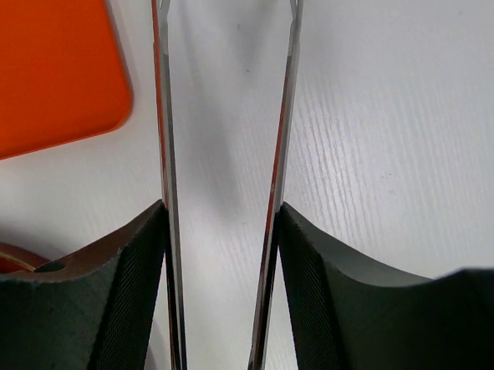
What is the distance that the fingertips are from the metal tweezers @ column 165, row 134?
10.3 centimeters
7 centimeters forward along the gripper axis — would that still leave it short of the orange lid @ column 43, row 82?
yes
How big is the sideways gap from the hand to the orange lid @ column 43, row 82, and which way?
12.8 centimeters left
